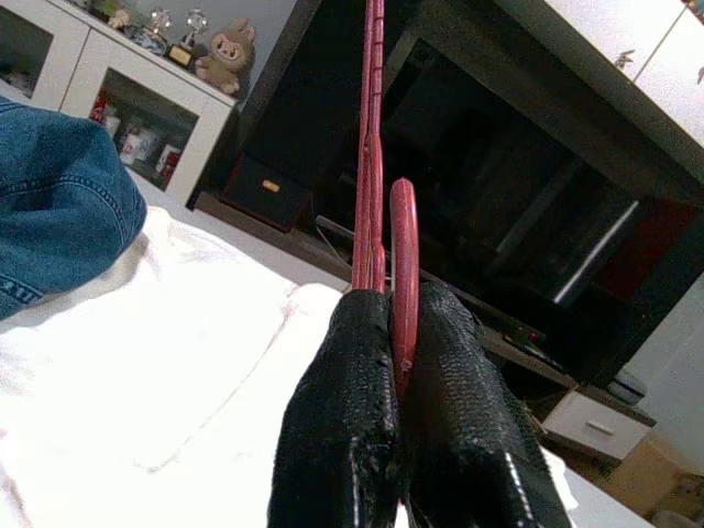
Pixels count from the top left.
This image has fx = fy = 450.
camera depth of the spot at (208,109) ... 1.176m
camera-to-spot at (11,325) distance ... 0.265m
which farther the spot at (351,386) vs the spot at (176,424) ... the spot at (176,424)
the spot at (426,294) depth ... 0.082m
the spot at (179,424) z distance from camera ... 0.270m
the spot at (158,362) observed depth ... 0.310m
